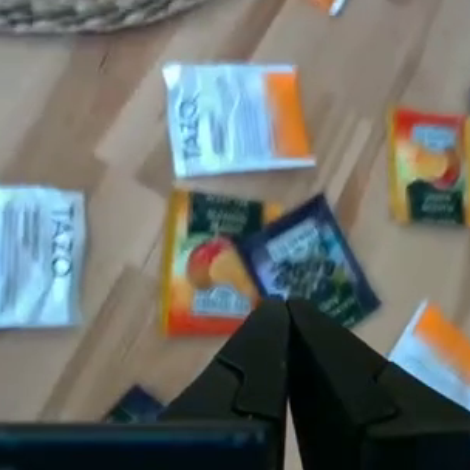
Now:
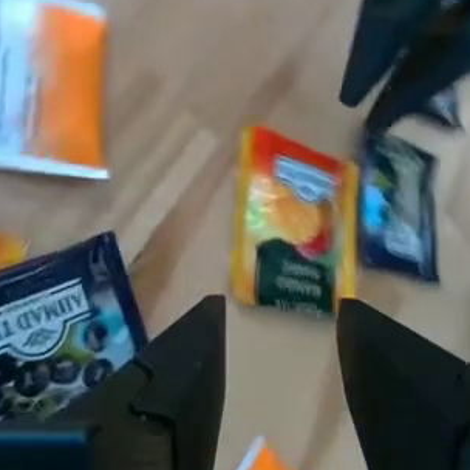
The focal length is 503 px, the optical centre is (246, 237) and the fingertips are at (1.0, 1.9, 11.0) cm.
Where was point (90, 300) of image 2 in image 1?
[318, 230]
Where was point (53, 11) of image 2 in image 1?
[270, 78]
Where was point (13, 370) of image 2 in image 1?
[291, 266]
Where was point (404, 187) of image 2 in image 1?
out of view
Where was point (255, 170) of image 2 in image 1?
[398, 139]
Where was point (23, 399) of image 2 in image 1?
[297, 280]
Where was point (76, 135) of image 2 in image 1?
[295, 142]
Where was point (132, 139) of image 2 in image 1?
[323, 136]
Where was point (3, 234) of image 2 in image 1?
[271, 202]
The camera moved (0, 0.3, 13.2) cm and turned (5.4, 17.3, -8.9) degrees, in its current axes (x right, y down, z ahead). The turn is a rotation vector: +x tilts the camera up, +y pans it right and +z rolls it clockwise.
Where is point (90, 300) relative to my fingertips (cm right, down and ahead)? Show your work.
Same point in image 1: (318, 230)
Lens distortion: small
Without the rotation = (318, 230) rotated by (-5.4, -17.3, 8.9) degrees = (162, 277)
Disparity in x = 162 - 90 = 72 px
Pixels from centre = 162 - 246 = -84 px
Depth = (focal length × move right - pixels from centre × move ahead) / disparity = (503 × 0 - (-84) × 13.2) / 72 = (0 - (-1108.8)) / 72 = 1108.8 / 72 = 15.4 cm
Right of the camera = (x - centre x) × depth / focal length = (90 - 246) × 15.4 / 503 = -4.8 cm
Down from the camera = (y - centre y) × depth / focal length = (300 - 237) × 15.4 / 503 = 1.9 cm
Offset = (right, down, depth) - fingertips = (-4.8, 1.9, 15.4) - (1.0, 1.9, 11.0) = (-5.8, 0.0, 4.4) cm
Between the fingers? no
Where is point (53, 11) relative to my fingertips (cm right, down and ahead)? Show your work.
Same point in image 1: (270, 78)
Lens distortion: small
Without the rotation = (270, 78) rotated by (-5.4, -17.3, 8.9) degrees = (138, 119)
Disparity in y = 119 - 11 = 108 px
Pixels from centre = 119 - 237 = -118 px
Depth = (focal length × move down - pixels from centre × move ahead) / disparity = (503 × 0.3 - (-118) × 13.2) / 108 = (150.9 - (-1557.6)) / 108 = 1708.5 / 108 = 15.8 cm
Right of the camera = (x - centre x) × depth / focal length = (53 - 246) × 15.8 / 503 = -6.1 cm
Down from the camera = (y - centre y) × depth / focal length = (11 - 237) × 15.8 / 503 = -7.1 cm
Offset = (right, down, depth) - fingertips = (-6.1, -7.1, 15.8) - (1.0, 1.9, 11.0) = (-7.1, -9.0, 4.8) cm
Between the fingers? no
